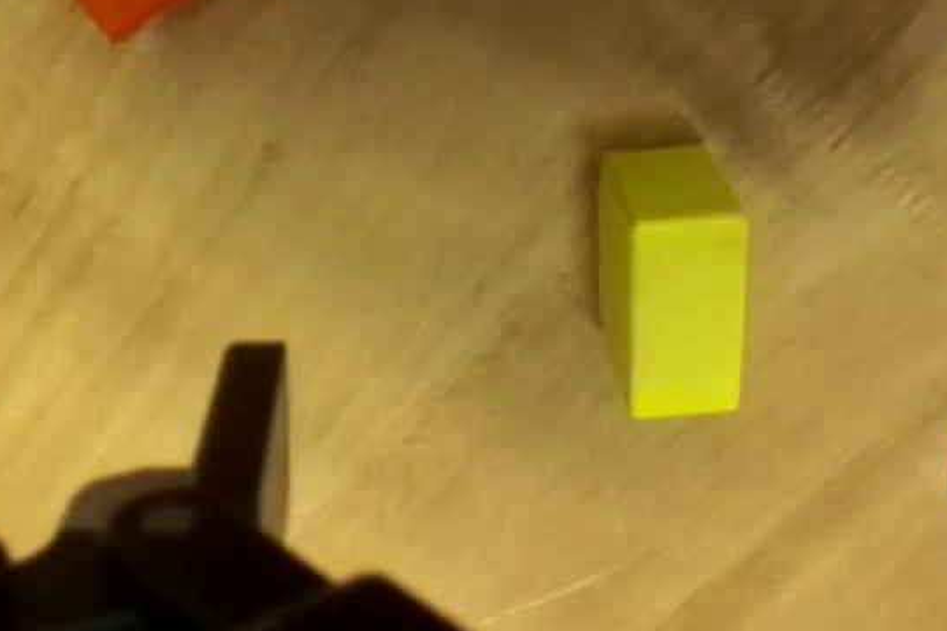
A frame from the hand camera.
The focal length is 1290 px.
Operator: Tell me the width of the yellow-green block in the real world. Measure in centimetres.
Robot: 2.4 cm or so.
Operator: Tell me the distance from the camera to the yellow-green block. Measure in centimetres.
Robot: Close to 20.3 cm.
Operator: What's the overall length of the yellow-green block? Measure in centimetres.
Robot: It measures roughly 4.5 cm.
